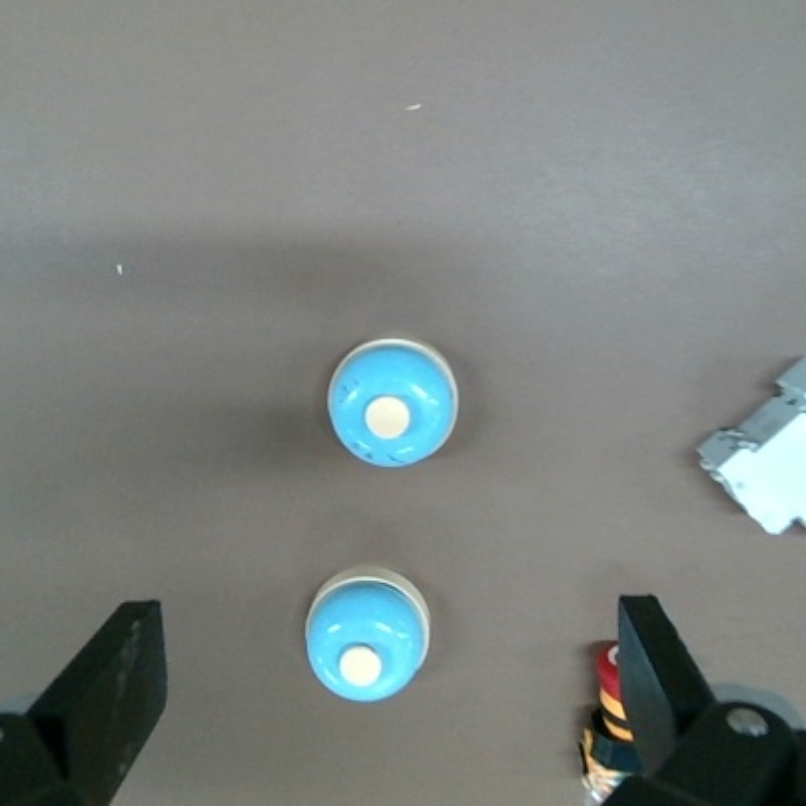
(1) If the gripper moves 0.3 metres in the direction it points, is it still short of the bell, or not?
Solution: no
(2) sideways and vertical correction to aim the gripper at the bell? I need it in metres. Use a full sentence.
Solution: The sideways and vertical offset from the gripper's axis to the bell is 0.023 metres left and 0.108 metres down.
